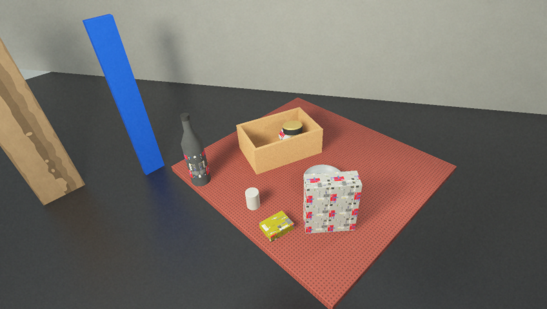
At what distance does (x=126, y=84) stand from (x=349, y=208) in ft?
6.24

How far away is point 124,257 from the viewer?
2077mm

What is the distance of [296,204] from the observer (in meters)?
1.15

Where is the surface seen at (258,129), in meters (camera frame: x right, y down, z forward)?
(-0.063, -0.111, 1.403)

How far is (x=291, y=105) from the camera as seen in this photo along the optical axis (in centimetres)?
169.8

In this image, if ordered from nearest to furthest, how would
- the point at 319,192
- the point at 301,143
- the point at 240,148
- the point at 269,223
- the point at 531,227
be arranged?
the point at 319,192, the point at 269,223, the point at 301,143, the point at 240,148, the point at 531,227

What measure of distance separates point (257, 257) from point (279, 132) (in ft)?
3.19

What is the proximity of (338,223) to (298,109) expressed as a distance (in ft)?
1.95

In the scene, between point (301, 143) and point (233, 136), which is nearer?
point (301, 143)

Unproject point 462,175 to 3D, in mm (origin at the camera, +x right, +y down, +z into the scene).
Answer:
(1467, 162, 2507)

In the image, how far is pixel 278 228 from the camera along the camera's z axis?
3.414ft

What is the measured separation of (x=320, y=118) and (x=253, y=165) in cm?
47.7

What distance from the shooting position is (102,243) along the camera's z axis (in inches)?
85.72

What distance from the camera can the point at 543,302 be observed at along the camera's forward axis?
1727 mm

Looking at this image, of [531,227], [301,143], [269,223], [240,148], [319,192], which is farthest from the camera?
[531,227]

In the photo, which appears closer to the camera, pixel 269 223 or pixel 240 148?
pixel 269 223

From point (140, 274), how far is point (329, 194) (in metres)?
1.55

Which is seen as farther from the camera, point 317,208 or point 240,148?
point 240,148

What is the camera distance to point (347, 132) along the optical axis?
148.3 centimetres

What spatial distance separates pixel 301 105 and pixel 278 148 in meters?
0.51

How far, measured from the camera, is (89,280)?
77.19 inches

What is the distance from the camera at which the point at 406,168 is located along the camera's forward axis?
127.3cm

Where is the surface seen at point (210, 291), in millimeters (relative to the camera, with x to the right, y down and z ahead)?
(-363, 795, 1867)
